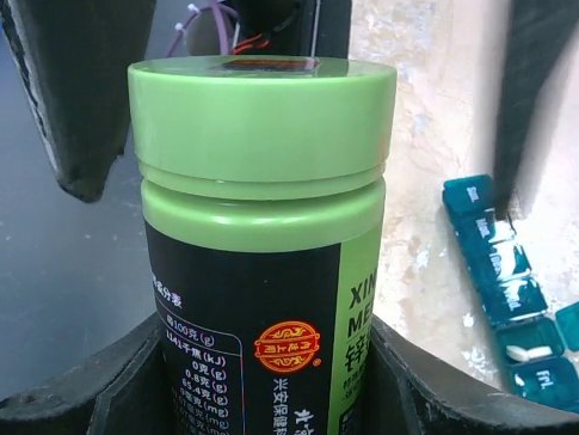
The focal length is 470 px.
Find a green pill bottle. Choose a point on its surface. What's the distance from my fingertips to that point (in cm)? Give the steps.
Where the fingertips would meet: pixel (267, 313), depth ≈ 14.9 cm
Green pill bottle: pixel (260, 151), depth ≈ 7.1 cm
Ahead = object depth - fingertip depth = 7.1 - 14.9 = -7.8 cm
Right of the fingertips ≈ 0.0 cm
Down from the fingertips ≈ -3.4 cm
Straight-line distance = √(ahead² + right² + down²) = √((-7.8)² + 0.0² + (-3.4)²) = 8.5 cm
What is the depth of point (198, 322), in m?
0.088
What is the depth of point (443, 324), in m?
0.355
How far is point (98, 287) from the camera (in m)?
0.450
